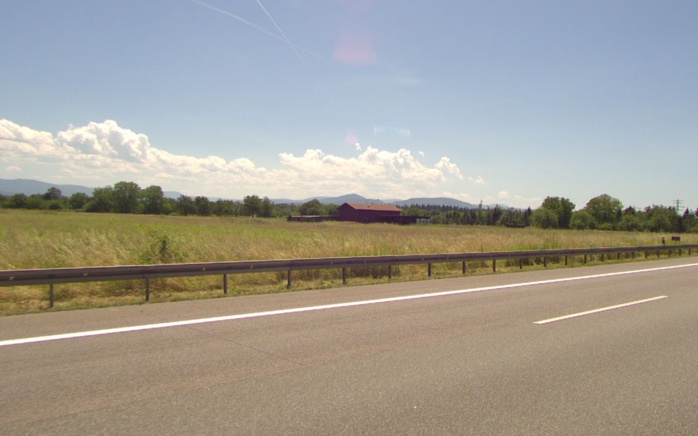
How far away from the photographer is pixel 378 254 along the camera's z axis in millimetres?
16649

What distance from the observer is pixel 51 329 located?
811cm

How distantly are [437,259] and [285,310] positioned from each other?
368 inches

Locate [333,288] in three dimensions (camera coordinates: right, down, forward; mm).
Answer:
(-405, 1786, 14125)

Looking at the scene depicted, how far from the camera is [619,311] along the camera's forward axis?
10094 mm

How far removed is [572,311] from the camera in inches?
388

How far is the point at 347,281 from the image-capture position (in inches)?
613

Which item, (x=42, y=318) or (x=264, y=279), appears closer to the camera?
(x=42, y=318)

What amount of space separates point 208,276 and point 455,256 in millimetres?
8744

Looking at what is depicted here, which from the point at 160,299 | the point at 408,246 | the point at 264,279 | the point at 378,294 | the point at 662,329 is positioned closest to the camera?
the point at 662,329

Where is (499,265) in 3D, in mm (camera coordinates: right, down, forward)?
(6816, 2063, 24355)

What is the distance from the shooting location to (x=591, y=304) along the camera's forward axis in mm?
11020

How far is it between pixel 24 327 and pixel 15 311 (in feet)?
6.23

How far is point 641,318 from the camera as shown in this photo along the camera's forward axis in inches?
364

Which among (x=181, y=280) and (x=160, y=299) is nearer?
(x=160, y=299)

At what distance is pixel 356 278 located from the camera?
674 inches

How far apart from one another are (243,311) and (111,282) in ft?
17.5

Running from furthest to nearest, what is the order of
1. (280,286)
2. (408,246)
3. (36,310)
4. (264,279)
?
(408,246), (264,279), (280,286), (36,310)

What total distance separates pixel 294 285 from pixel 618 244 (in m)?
25.7

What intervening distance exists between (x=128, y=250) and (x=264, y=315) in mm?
7093

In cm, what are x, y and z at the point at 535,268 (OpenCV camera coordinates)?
(744, 194, 2139)

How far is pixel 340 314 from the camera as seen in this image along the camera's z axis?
31.7 feet

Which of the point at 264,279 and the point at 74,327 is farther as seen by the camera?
the point at 264,279
